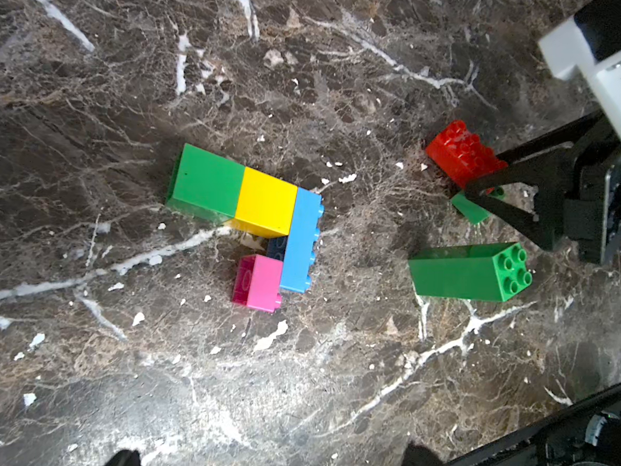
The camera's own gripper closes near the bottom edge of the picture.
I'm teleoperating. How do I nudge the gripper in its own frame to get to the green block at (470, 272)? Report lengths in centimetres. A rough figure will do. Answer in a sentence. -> It's 15 cm to the right, 4 cm down and 17 cm forward.
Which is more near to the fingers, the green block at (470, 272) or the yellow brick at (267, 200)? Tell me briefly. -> Should be the yellow brick.
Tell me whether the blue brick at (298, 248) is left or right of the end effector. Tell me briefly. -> Right, judging by the image.
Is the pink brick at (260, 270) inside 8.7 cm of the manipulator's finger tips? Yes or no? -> no
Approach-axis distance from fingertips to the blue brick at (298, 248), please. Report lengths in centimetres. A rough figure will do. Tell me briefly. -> Close to 15 cm.
